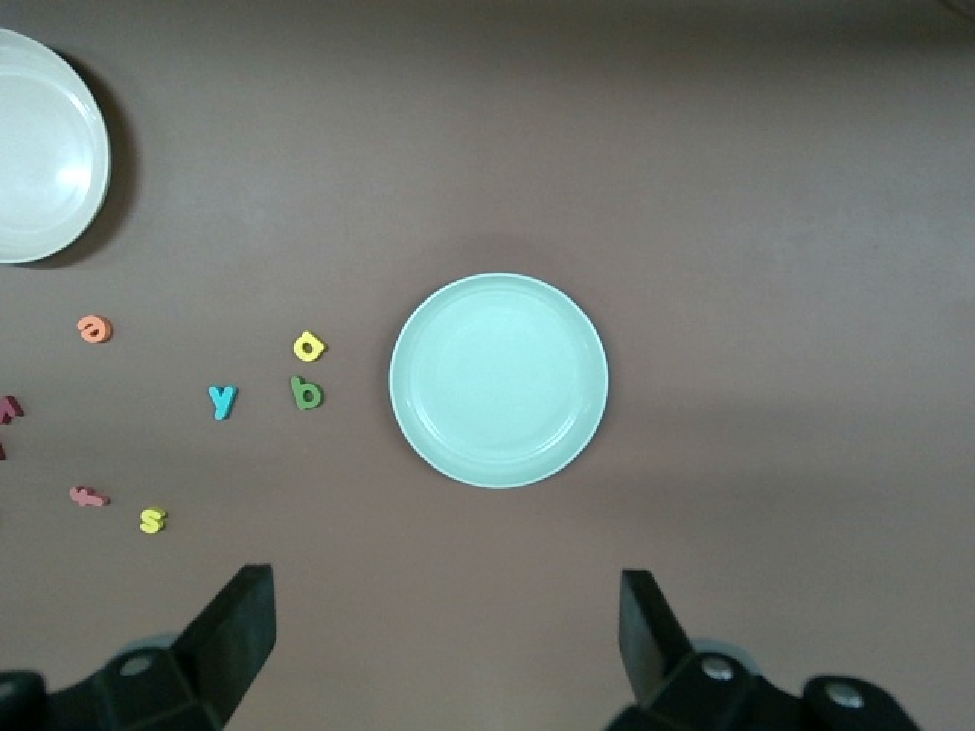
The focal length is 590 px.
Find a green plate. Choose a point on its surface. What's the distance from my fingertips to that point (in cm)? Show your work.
Where the fingertips would meet: at (452, 582), depth ≈ 16.4 cm
Green plate: at (498, 379), depth ≈ 55.6 cm
Forward = object depth − fingertip depth = 55.6 − 16.4 = 39.2 cm
Right of the fingertips ≈ 1.8 cm
Down from the fingertips ≈ -4.8 cm
Distance = √(forward² + right² + down²) = √(39.2² + 1.8² + (-4.8)²) = 39.5 cm
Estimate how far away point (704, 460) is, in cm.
57.0
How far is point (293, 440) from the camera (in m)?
0.574
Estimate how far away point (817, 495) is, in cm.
57.3
